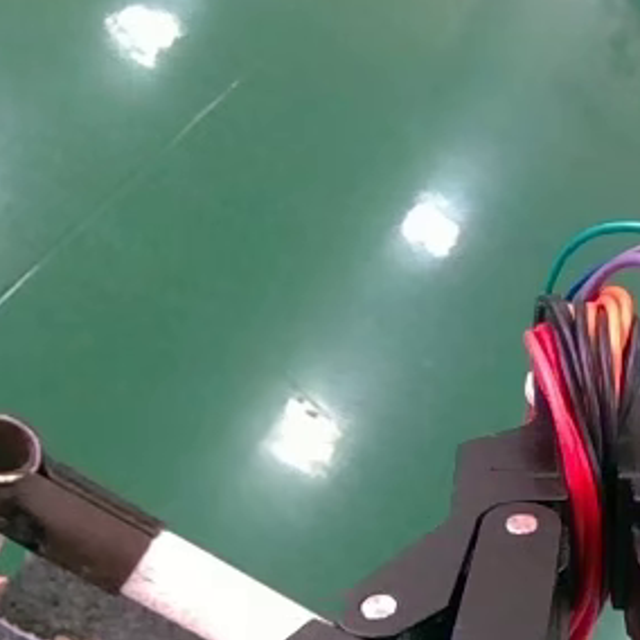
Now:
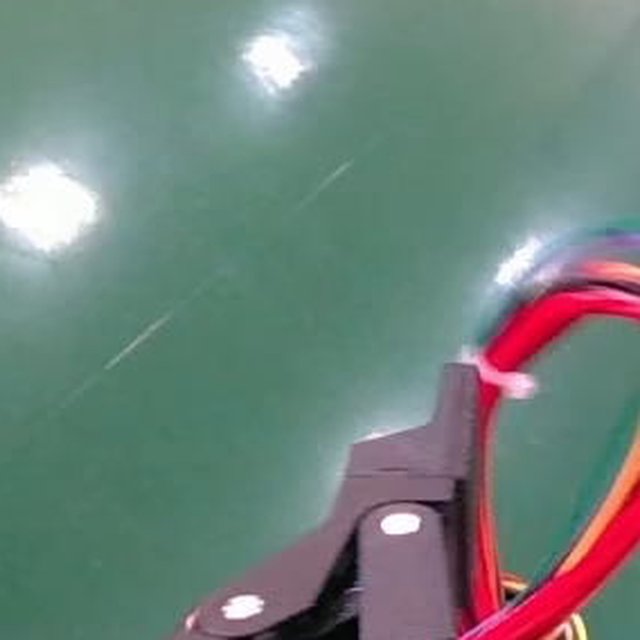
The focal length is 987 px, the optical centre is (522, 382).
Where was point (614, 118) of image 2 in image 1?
[487, 44]
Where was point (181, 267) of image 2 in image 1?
[46, 223]
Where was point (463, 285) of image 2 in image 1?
[349, 220]
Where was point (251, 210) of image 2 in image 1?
[115, 161]
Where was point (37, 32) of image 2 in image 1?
out of view
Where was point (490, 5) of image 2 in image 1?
out of view
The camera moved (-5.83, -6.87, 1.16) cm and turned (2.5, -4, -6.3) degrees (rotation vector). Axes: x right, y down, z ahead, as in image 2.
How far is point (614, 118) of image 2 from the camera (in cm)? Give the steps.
Match in image 1: (487, 44)
Lens distortion: small
With the camera's turn undone = (487, 44) rotated by (-2.5, 4, 6.3) degrees = (590, 93)
Shift in y = 93 - 118 = -25 px
Pixels from centre = 93 - 382 = -289 px
Depth = (focal length * move down - pixels from centre * move ahead) / shift = (987 * (-6.87) - (-289) * 1.16) / (-25) = (-6780.69 - (-335.24)) / (-25) = -6445.45 / (-25) = 257.8 cm
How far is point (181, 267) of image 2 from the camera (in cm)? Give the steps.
Match in image 1: (46, 223)
Lens distortion: small
With the camera's turn undone = (46, 223) rotated by (-2.5, 4, 6.3) degrees = (148, 225)
Shift in y = 225 - 267 = -42 px
Pixels from centre = 225 - 382 = -157 px
Depth = (focal length * move down - pixels from centre * move ahead) / shift = (987 * (-6.87) - (-157) * 1.16) / (-42) = (-6780.69 - (-182.12)) / (-42) = -6598.57 / (-42) = 157.1 cm
